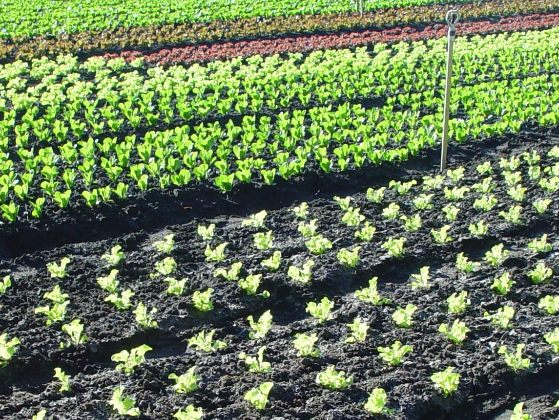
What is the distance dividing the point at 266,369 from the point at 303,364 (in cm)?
29

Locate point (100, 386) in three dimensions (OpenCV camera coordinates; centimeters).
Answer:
(-123, 122, 618)

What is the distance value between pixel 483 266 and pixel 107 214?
3958mm

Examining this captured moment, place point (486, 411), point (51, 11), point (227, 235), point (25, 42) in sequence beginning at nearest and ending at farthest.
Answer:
point (486, 411) < point (227, 235) < point (25, 42) < point (51, 11)

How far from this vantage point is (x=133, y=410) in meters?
5.76

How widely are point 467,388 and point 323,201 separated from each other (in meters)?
4.23

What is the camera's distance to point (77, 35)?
20566 mm

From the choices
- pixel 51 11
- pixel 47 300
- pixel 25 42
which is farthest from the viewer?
pixel 51 11

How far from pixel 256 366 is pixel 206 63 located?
11.9 m

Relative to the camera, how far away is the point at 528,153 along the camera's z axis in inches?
455

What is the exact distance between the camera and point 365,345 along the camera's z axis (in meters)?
6.66

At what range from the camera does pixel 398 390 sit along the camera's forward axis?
599 centimetres

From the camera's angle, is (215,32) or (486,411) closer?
(486,411)

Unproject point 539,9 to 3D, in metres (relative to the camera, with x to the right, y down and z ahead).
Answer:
(7.14, -5.46, 24.95)

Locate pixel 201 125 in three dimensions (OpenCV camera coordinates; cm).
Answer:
(-105, -113, 1250)

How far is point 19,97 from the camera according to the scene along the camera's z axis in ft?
45.9

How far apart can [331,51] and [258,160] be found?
315 inches

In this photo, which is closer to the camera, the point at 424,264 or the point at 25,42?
the point at 424,264

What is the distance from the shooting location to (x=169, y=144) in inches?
464

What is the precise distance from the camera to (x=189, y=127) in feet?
42.0

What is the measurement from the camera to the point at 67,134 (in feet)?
40.6

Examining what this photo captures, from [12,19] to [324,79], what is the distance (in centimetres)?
964
